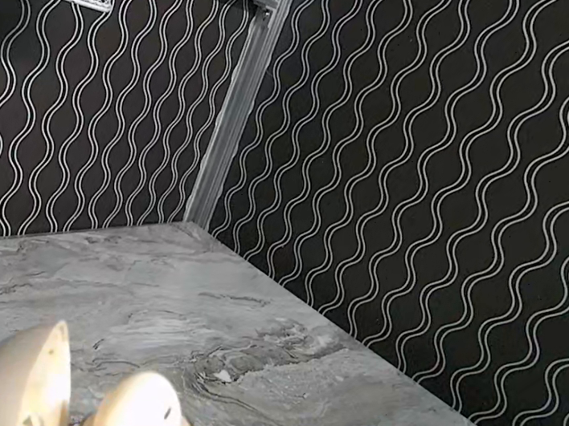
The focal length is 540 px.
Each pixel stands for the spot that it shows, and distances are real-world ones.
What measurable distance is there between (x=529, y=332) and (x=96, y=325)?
0.552 m

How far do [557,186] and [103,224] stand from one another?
62.6 centimetres

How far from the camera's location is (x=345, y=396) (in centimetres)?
69.6

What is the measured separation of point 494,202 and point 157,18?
0.519m

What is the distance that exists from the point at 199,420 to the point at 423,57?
58.0 centimetres

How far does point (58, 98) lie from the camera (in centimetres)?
67.8

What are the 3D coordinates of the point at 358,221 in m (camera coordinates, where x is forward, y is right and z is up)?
(0.902, 0.103, -0.010)

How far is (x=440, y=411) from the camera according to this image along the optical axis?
0.764 m

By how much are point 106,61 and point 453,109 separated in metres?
0.487

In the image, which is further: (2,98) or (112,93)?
(112,93)

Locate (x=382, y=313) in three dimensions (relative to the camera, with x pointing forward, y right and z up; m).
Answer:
(0.885, 0.136, -0.141)

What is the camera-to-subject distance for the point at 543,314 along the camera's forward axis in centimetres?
78.5

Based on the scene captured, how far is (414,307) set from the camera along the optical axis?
0.864m

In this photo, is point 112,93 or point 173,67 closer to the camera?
point 112,93

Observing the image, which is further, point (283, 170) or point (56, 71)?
point (283, 170)

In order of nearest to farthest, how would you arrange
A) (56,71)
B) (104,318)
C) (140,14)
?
(104,318) → (56,71) → (140,14)

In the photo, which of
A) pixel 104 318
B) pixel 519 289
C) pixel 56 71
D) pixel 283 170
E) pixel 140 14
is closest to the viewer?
pixel 104 318

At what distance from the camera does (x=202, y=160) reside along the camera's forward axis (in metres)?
1.003

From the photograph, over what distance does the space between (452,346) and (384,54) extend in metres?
0.408

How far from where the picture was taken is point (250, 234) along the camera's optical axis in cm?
100.7

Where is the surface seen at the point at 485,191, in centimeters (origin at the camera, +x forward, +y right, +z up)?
(81.1, 25.2, 2.8)

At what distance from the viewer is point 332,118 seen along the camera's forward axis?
92.4 centimetres

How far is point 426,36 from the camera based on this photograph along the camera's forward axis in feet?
2.768
